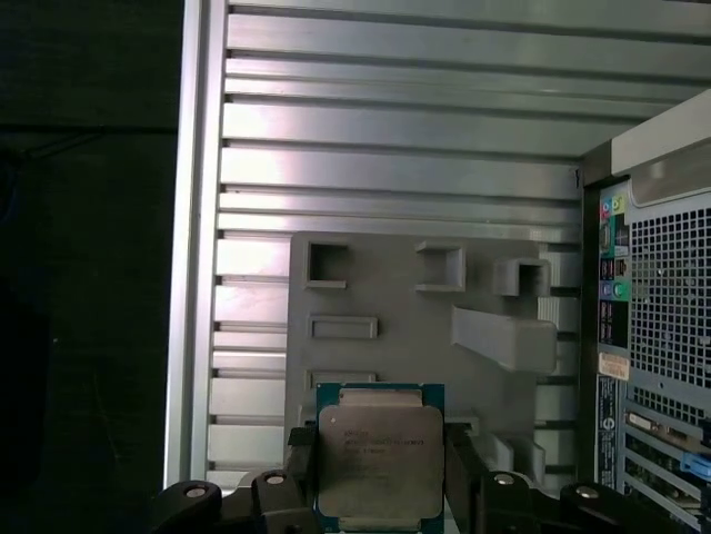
The depth of pixel column 149, row 165 is 120.7 centimeters.
The estimated depth of pixel column 644, row 107 from the camera is 40.4 centimeters.
The depth of pixel column 276, row 98 is 38.9 centimeters.
Comparing how far pixel column 359, row 226 and pixel column 306, row 515 are from the camera, the farther is pixel column 359, row 226.
The distance between the camera and pixel column 216, row 328 comes out to 38.3 centimeters.
